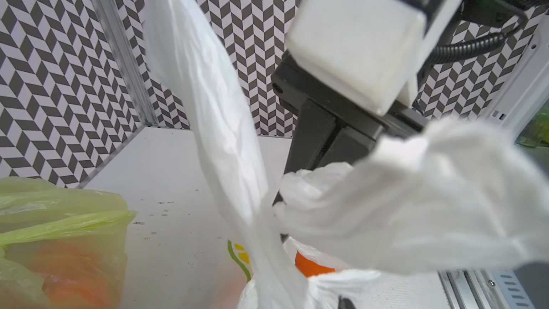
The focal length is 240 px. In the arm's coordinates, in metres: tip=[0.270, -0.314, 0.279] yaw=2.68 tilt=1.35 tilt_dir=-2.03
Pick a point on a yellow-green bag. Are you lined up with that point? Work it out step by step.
Yellow-green bag: at (24, 237)
Going straight down, the gripper lands: below the image
Gap right in the image ≈ -0.276 m
Gap up in the image ≈ 0.106 m
Image right, in the arm's axes = (cos(yaw), sin(yaw)) = (cos(2.68), sin(2.68)) = (-0.895, 0.445)
Image up, in the arm's axes = (-sin(yaw), cos(yaw)) = (-0.445, -0.895)
Move = gap right * image right + gap up * image up = -0.276 * (-0.895, 0.445) + 0.106 * (-0.445, -0.895) = (0.200, -0.218) m
Target = tip + move = (0.270, -0.314) + (0.200, -0.218) = (0.470, -0.532) m
Length of the move = sqrt(0.200^2 + (-0.218)^2) = 0.296 m
Lined up (within 0.02 m)? 0.296 >= 0.02, so no
